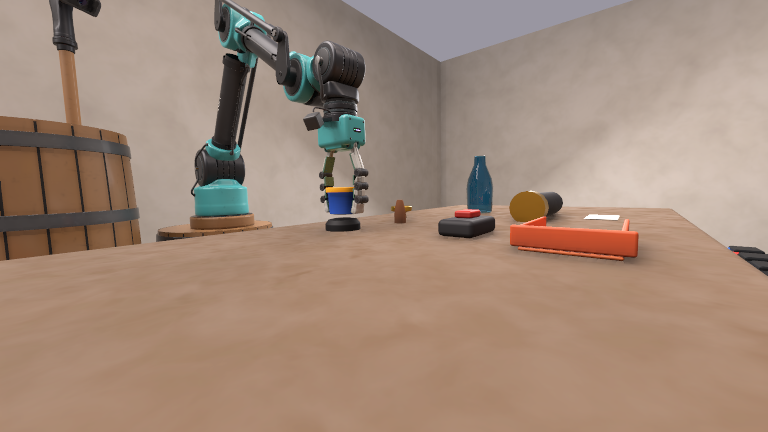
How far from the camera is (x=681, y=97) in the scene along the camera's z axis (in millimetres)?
2418

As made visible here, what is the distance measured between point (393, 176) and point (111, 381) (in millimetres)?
3006

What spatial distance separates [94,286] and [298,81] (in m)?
0.466

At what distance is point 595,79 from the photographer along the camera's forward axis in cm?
276.0

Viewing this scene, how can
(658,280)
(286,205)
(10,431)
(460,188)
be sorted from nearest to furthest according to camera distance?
(10,431), (658,280), (286,205), (460,188)

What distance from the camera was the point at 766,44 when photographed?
2129mm

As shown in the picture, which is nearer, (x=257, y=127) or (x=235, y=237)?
(x=235, y=237)

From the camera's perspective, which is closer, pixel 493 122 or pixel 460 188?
pixel 493 122

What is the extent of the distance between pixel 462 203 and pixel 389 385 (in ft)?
12.136

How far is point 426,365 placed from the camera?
5.15 inches

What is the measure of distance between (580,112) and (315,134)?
8.073 ft

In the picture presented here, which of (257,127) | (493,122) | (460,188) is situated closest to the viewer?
(257,127)

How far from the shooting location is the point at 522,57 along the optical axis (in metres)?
3.130

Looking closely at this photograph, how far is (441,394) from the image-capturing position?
11.2 cm

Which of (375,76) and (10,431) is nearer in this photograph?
(10,431)

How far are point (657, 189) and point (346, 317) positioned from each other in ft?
10.946

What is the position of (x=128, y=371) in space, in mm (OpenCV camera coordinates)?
(-111, 67, 131)

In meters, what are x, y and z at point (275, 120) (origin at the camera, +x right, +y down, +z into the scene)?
(-0.739, -0.650, 2.060)

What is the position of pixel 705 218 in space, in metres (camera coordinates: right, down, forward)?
(2.537, 0.020, 2.388)

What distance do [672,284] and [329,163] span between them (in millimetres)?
515

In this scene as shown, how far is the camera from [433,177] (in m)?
3.696

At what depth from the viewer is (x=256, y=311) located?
0.194 metres

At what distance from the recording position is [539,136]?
10.137ft
